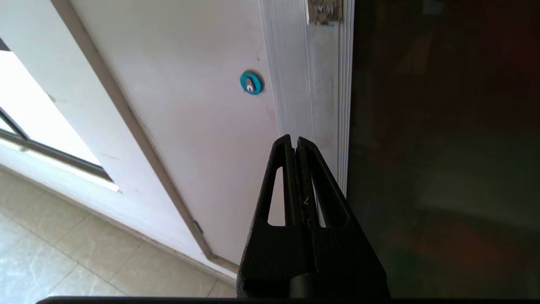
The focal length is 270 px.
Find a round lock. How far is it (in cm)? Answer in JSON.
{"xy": [250, 80], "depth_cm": 50.3}
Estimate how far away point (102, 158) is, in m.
1.11
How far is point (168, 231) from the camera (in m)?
1.34
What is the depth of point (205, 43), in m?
0.51
